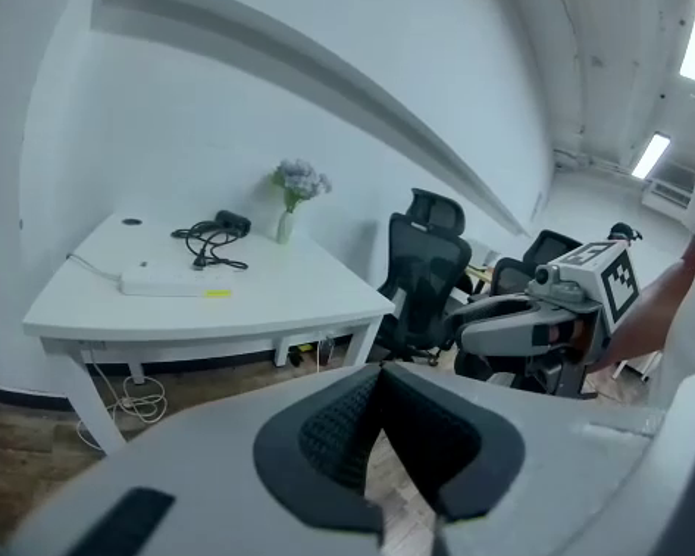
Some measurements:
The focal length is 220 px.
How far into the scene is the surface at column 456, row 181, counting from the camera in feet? Roughly 5.1 feet
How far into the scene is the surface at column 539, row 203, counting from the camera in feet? Roughly 10.1 feet
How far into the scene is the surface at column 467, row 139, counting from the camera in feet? Roughly 4.0 feet
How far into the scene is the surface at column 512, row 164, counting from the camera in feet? Roughly 5.8 feet
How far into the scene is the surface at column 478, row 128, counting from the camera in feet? Roughly 4.0 feet
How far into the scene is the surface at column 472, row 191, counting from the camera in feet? Roughly 5.8 feet
